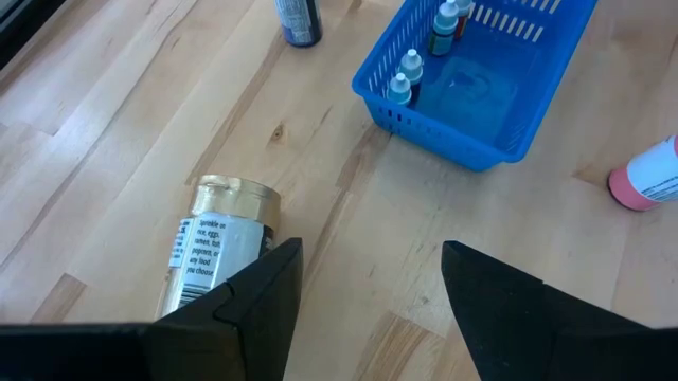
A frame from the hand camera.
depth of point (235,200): 0.200 meters
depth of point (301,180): 0.261 meters
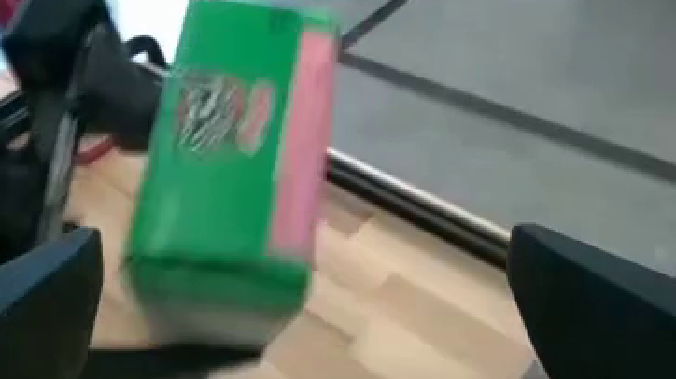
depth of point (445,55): 2.225 meters
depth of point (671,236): 1.605 meters
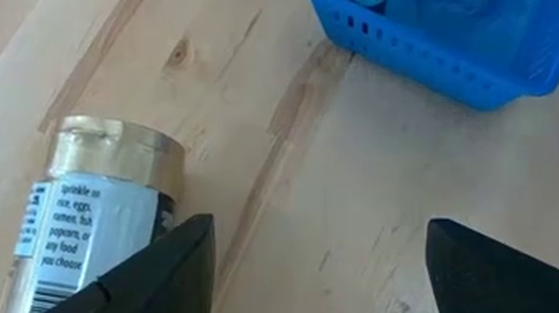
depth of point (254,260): 0.239 meters
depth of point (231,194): 0.249 meters
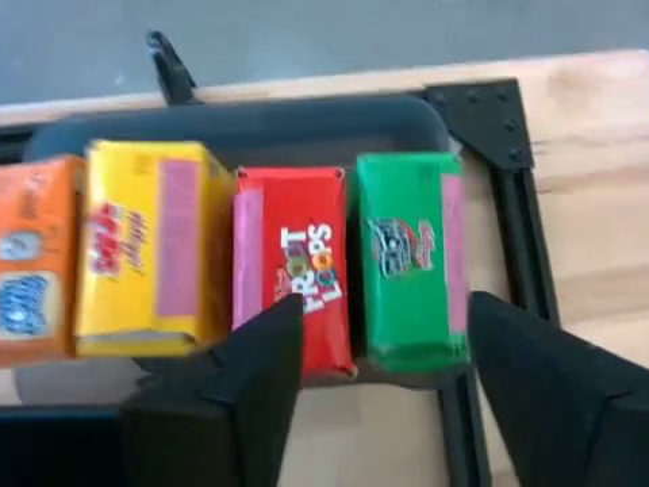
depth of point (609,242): 0.277 meters
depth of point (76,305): 0.153 meters
